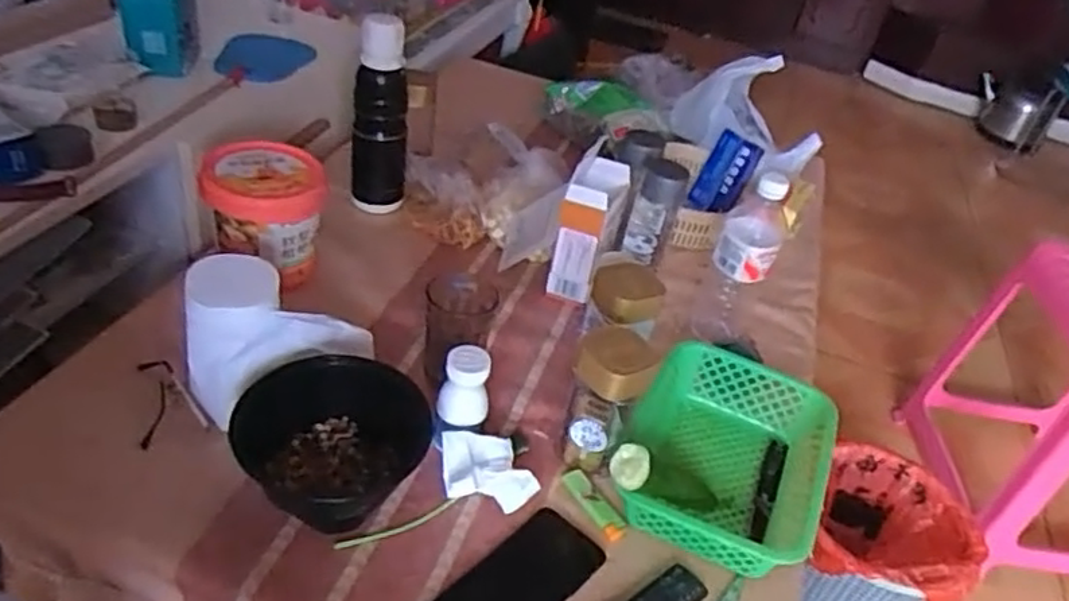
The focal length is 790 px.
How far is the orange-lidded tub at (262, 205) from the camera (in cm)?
92.3
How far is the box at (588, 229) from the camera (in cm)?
99.1
